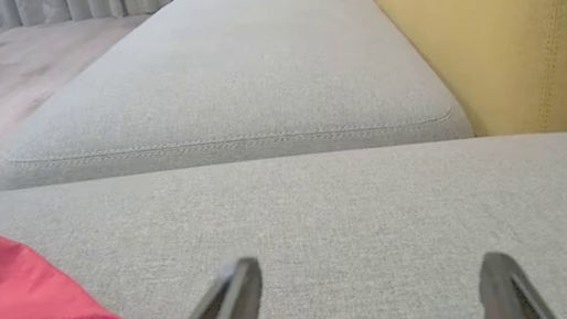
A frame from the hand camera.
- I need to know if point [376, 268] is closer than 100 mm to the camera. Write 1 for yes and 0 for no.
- 0
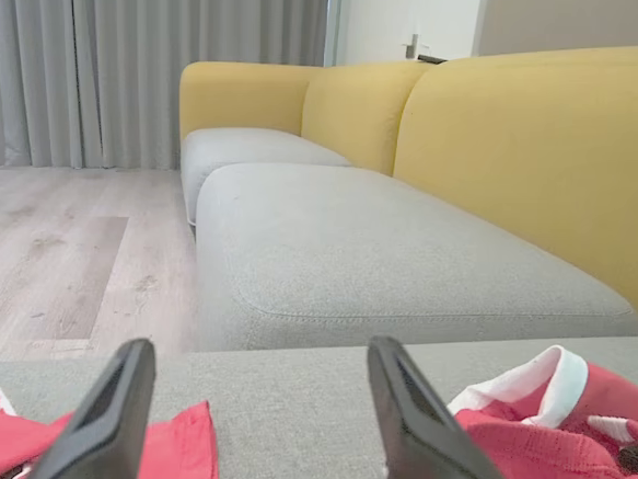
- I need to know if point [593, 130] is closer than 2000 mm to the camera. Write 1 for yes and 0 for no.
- 1
